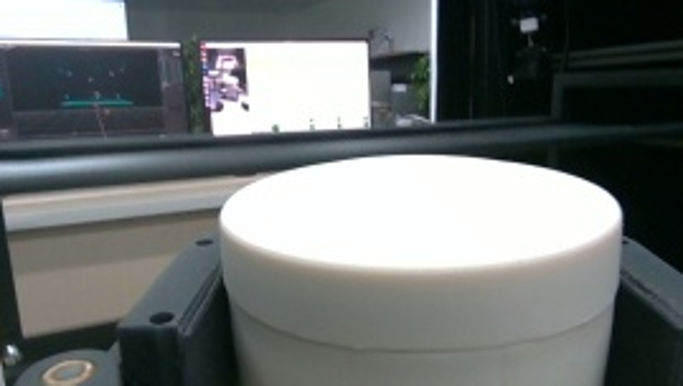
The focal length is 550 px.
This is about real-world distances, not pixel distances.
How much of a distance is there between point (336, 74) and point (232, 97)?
422mm

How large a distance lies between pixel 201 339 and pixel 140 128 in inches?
71.86

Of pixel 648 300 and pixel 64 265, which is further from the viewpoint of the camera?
pixel 64 265

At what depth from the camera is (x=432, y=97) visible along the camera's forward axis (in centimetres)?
136.4

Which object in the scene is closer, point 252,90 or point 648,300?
point 648,300

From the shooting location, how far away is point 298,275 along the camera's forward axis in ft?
0.207

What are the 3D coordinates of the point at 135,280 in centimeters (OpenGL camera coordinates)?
(-50.9, -21.9, -137.7)

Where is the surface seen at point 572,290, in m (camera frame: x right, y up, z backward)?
(0.027, -0.012, -0.063)

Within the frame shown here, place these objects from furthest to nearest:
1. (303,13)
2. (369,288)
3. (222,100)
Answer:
(303,13) > (222,100) > (369,288)

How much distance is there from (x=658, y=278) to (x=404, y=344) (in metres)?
0.046

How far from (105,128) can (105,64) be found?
0.190 meters

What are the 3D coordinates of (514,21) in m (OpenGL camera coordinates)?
(0.403, 0.398, -1.293)

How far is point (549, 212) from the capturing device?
0.074 m

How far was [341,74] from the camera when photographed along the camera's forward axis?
2178mm

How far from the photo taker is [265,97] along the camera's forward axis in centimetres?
205.4

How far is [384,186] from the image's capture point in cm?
8.9

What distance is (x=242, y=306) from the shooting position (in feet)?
0.237

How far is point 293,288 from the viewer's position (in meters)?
0.064

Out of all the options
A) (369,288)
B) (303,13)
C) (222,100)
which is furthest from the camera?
(303,13)

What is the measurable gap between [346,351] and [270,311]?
1.1cm

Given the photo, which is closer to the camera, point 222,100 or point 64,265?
point 64,265

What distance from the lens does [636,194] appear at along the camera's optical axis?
114.3 centimetres

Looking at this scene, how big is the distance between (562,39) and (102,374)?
4.435 feet
